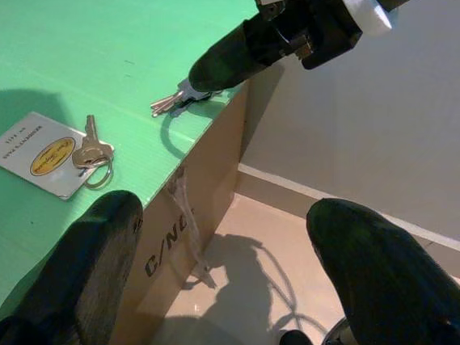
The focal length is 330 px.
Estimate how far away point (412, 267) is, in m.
0.065
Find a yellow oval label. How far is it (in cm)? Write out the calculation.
Position in the image: (54, 154)
Edges: (31, 174), (74, 138)
Size in the image = sqrt((74 - 31)^2 + (174 - 138)^2) = 56 px
Physical size ≈ 3.7 cm
Depth = focal length * physical size / size in the image = 330 * 3.7 / 56 = 21.8 cm
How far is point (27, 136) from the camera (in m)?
0.236
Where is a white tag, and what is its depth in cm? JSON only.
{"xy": [36, 148], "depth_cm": 23.1}
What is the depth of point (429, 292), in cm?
6.1
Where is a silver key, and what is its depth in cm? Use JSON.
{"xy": [94, 154], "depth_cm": 22.8}
